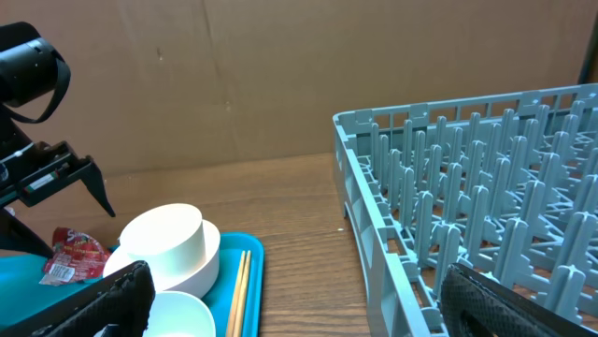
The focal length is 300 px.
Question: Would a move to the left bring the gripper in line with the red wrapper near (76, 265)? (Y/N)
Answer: Y

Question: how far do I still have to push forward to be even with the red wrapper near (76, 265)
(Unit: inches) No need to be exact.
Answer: Around 8 in to go.

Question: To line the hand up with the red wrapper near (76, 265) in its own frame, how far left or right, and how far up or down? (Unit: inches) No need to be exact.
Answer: Move the gripper 10 in to the left and 7 in down.

